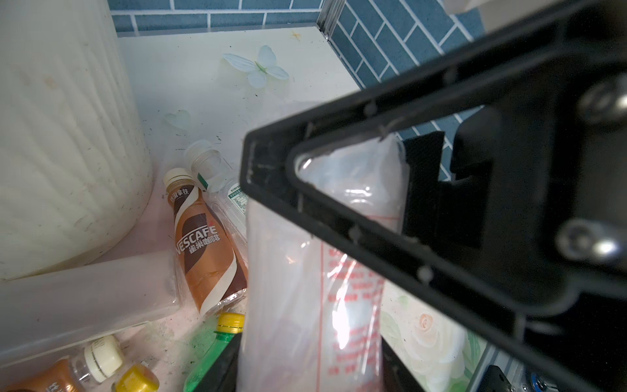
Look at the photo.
(1) To blur out the brown Nescafe bottle @ column 216, row 272 for privacy, which half of the image should I blur, left or right?
Solution: Left.
(2) Moving the brown Nescafe bottle @ column 216, row 272 which way, right or left, would make it less off-centre in the picture?
Solution: Right.
